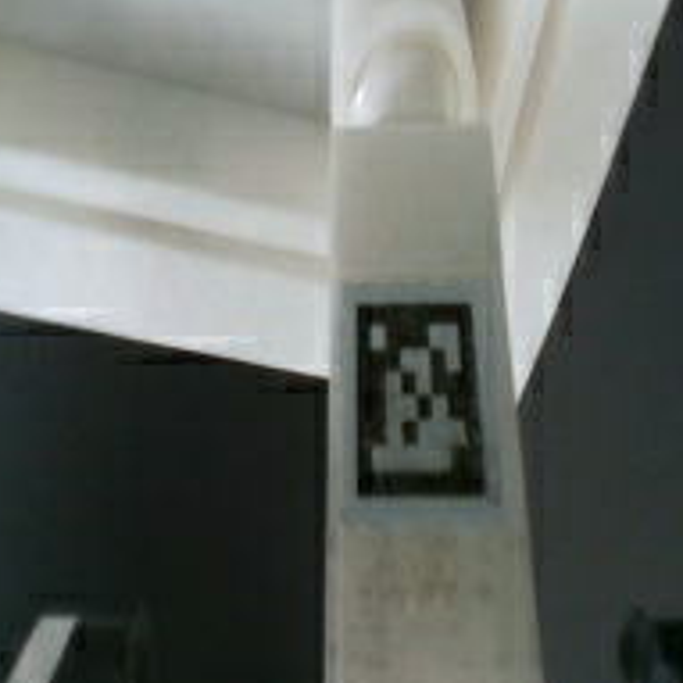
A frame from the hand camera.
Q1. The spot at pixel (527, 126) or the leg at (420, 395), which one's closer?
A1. leg at (420, 395)

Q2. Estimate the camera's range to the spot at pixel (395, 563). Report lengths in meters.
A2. 0.086

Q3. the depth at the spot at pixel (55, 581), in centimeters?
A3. 25.3

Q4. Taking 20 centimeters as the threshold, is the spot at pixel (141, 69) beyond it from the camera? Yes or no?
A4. No.

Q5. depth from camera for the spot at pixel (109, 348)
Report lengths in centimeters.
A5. 19.4

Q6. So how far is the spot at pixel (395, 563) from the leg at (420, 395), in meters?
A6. 0.017

